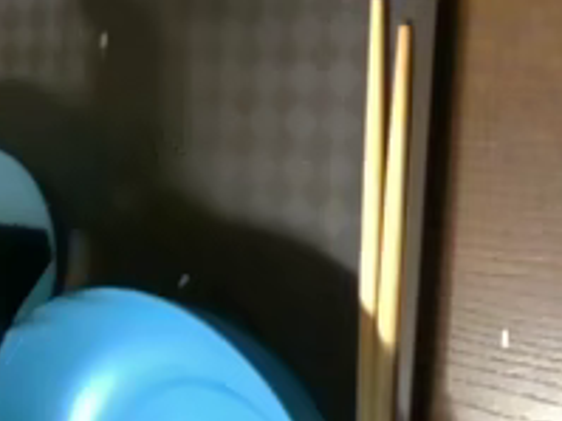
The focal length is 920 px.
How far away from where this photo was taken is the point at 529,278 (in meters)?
0.31

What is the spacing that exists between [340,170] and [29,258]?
0.457ft

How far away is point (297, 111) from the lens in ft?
1.18

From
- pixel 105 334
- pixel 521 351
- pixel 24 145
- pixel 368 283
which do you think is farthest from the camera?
pixel 24 145

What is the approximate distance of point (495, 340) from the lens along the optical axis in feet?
1.03

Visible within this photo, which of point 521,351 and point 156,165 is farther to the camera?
point 156,165

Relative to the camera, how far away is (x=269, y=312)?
14.52 inches

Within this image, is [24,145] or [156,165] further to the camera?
[24,145]

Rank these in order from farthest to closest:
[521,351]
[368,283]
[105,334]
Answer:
[105,334] > [368,283] > [521,351]

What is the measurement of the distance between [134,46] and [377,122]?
12.8 cm

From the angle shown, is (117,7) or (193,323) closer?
(193,323)

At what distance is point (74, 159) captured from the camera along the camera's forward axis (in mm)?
428

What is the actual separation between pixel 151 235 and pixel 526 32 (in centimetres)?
18.4

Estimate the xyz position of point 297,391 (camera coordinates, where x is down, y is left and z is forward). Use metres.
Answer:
(0.068, -0.007, 0.346)

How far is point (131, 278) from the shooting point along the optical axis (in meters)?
0.41

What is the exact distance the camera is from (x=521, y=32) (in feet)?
1.01

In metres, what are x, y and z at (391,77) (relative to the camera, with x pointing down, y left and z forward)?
(-0.048, -0.041, 0.333)

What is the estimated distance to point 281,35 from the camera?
36.2cm

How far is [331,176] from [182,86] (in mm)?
83

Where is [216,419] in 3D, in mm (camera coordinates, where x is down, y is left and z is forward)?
(86, 25, 381)

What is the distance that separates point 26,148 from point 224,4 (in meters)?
0.13

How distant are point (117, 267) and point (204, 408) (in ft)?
0.25

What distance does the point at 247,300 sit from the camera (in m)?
0.37
